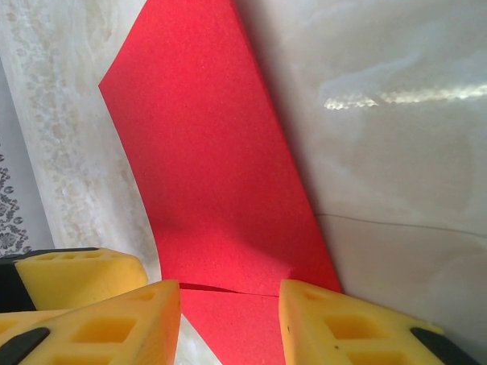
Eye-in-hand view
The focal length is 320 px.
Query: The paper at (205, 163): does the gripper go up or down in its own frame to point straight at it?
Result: Up.
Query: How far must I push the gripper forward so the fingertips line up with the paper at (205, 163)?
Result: 3.1 centimetres.
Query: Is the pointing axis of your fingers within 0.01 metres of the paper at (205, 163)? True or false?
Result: False.
